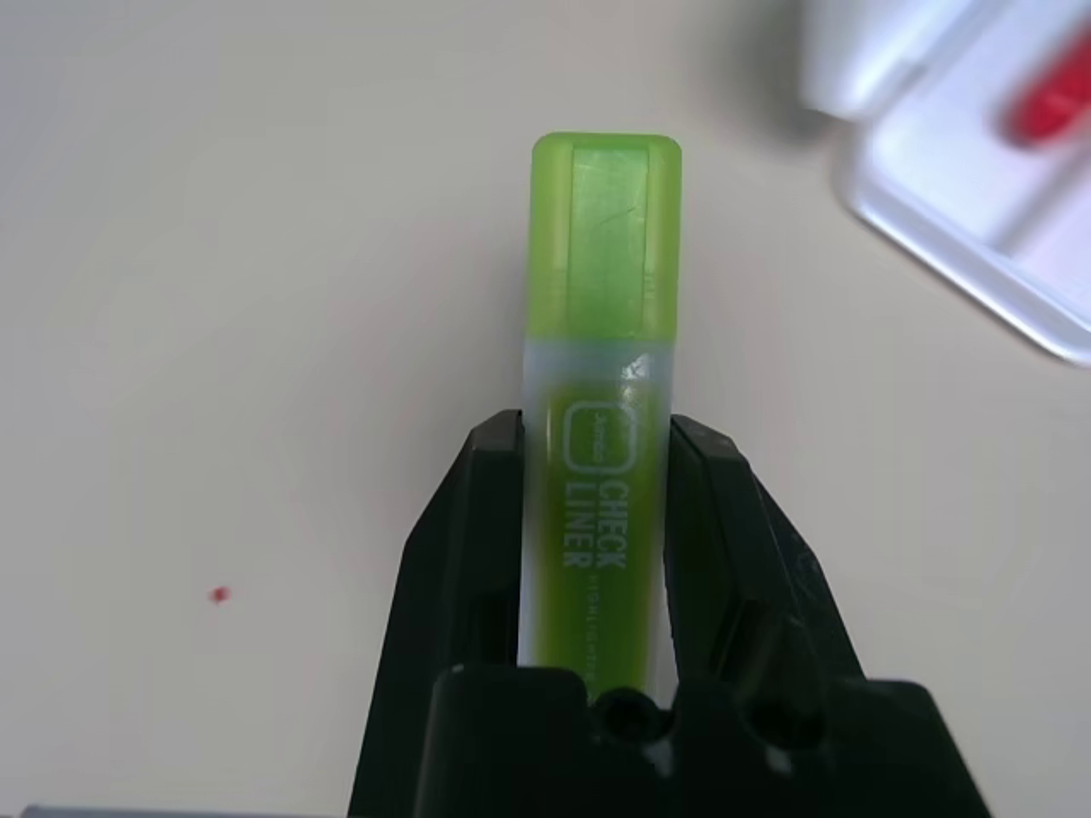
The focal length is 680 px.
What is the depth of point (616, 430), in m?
0.104
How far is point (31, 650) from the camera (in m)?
0.193
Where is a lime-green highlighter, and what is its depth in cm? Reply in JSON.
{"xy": [604, 188], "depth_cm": 10.3}
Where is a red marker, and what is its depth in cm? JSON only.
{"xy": [1054, 103], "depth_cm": 16.5}
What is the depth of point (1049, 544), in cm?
15.8
